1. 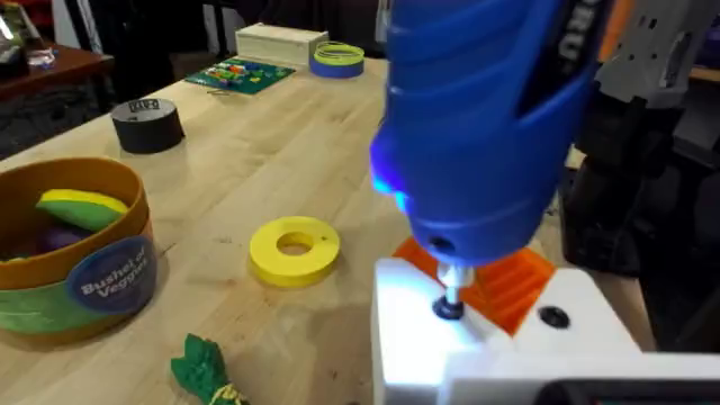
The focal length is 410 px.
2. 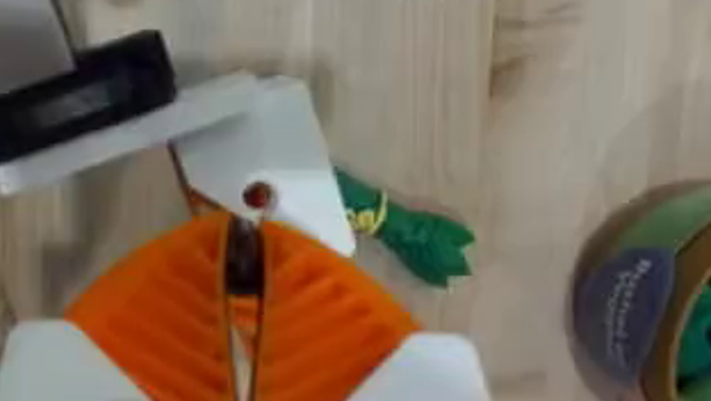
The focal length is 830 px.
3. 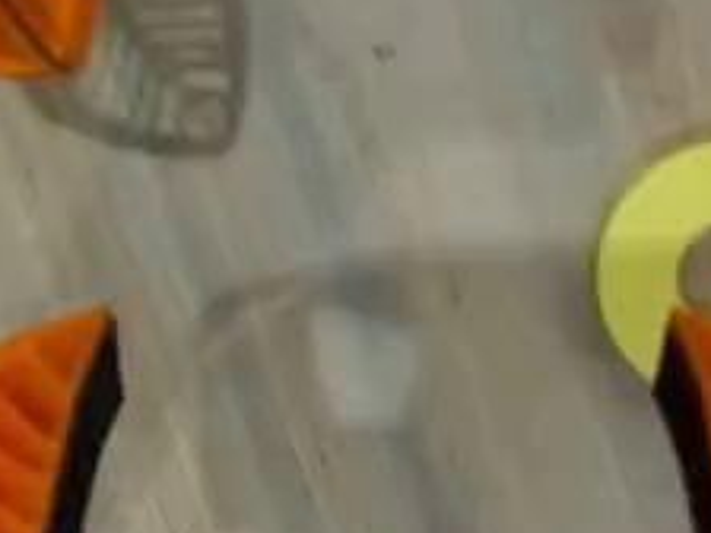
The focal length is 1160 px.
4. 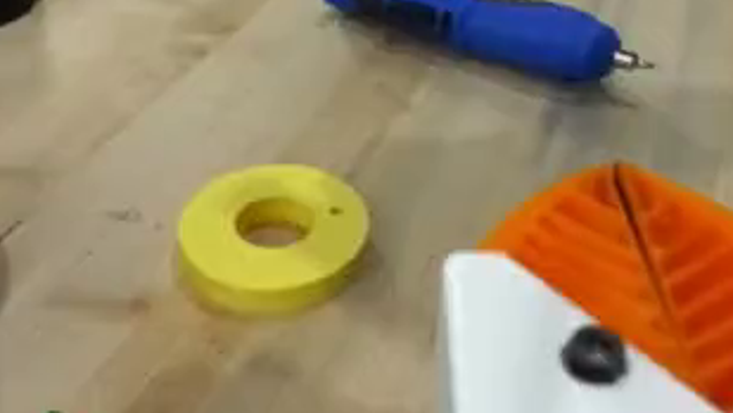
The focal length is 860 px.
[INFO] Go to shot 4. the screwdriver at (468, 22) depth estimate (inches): 21.1
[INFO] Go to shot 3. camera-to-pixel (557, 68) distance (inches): 15.6
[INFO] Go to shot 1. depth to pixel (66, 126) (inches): 105.2
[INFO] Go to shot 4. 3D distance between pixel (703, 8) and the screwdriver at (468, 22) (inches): 8.1
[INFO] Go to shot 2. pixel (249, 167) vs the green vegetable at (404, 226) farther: green vegetable at (404, 226)
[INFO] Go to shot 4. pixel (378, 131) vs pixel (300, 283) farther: pixel (378, 131)
